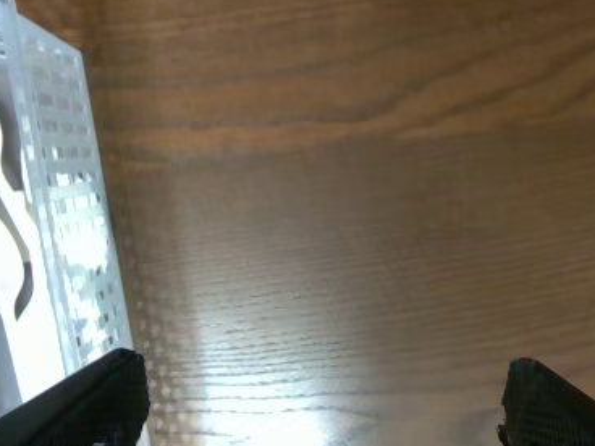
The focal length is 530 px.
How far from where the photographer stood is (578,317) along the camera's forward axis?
32.8cm

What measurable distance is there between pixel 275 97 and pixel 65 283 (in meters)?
0.16

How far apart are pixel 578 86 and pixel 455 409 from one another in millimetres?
219

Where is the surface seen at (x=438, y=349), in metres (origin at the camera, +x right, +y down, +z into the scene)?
(0.091, 0.081, 0.336)

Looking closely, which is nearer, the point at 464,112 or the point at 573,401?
the point at 573,401

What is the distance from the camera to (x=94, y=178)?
0.32 metres

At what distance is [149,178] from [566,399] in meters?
0.29

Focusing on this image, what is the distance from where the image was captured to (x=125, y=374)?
0.10m

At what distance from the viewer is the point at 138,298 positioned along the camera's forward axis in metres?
0.34

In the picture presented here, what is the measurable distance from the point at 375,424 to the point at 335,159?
175 mm

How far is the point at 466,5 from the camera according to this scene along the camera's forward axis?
0.31m

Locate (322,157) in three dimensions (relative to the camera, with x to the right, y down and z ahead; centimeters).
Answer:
(1.6, -4.1, 32.3)

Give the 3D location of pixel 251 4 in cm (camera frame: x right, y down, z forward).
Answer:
(-2.8, -13.2, 31.3)

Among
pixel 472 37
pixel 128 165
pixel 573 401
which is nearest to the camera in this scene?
pixel 573 401

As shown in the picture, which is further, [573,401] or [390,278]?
[390,278]

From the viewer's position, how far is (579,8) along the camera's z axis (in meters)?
0.30

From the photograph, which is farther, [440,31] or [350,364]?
[350,364]

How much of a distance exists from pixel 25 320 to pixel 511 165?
1.041ft

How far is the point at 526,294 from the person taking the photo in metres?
0.33

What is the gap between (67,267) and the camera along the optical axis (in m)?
0.26

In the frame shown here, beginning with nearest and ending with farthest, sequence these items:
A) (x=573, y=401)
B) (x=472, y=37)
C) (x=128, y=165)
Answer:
(x=573, y=401)
(x=472, y=37)
(x=128, y=165)

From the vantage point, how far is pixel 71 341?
0.25 meters

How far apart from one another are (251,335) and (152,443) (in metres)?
0.10
